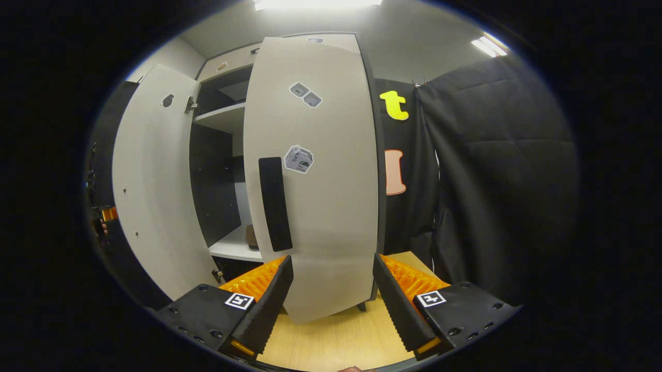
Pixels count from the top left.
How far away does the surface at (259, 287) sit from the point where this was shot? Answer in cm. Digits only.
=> 8.2
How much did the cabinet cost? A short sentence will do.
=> I can't tell the cabinet's price from a photo.
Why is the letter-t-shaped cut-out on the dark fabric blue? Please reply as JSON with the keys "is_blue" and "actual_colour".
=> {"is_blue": false, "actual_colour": "bright yellow"}
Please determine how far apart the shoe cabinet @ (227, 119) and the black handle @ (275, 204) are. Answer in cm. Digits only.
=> 40.9
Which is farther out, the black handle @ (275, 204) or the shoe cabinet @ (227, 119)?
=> shoe cabinet
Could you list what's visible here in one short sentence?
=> There is a cabinet with its doors open and stickers on it, dark curtains with colourful cut-out shapes, ceiling lights, a light wood-coloured floor and two black and orange gripper fingers.
